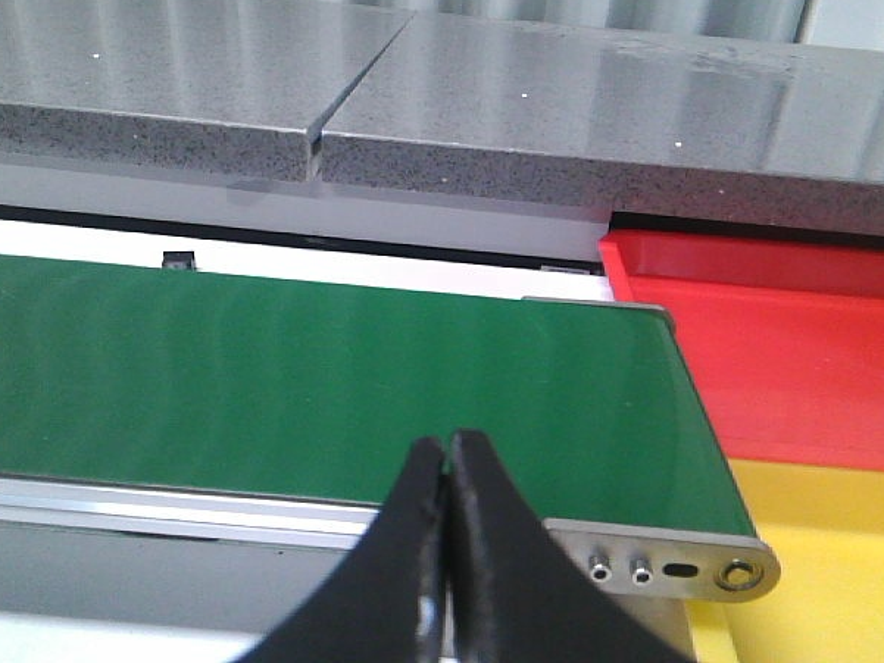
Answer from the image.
The fingertips would draw even with the red tray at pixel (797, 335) after a forward move of 0.359 metres.
Measured left/right from the fingertips, the red tray sits 0.234 metres right.
